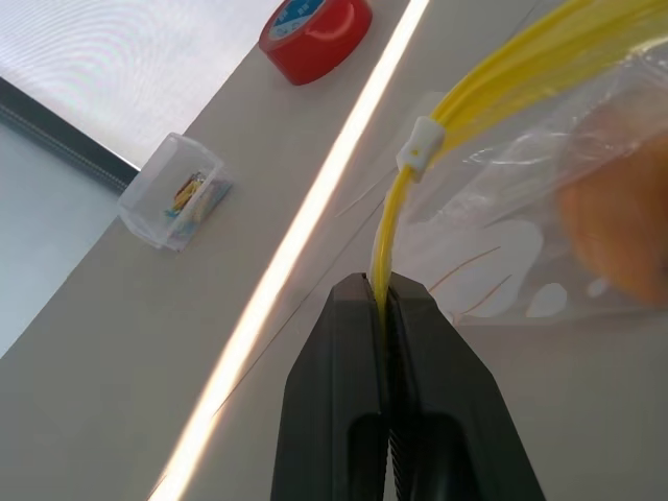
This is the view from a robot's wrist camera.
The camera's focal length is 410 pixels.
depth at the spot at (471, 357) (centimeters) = 6.6
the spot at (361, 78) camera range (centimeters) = 36.0
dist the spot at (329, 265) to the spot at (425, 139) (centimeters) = 19.6
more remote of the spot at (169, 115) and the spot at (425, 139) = spot at (169, 115)
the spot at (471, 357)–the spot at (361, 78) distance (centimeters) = 33.9
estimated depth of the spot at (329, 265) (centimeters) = 26.9
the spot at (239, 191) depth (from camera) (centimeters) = 38.9
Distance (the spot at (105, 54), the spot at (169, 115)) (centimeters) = 13.6
